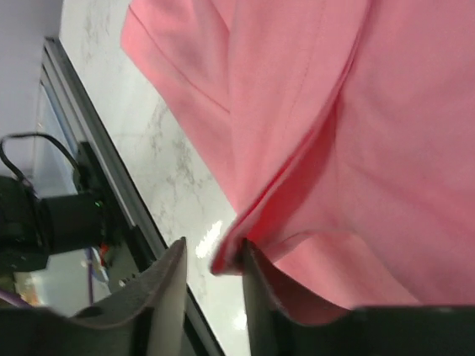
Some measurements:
In the photo, the pink cloth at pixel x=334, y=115 is found to the right of the gripper.
The approach depth from the fingertips to the pink cloth is about 4 centimeters.
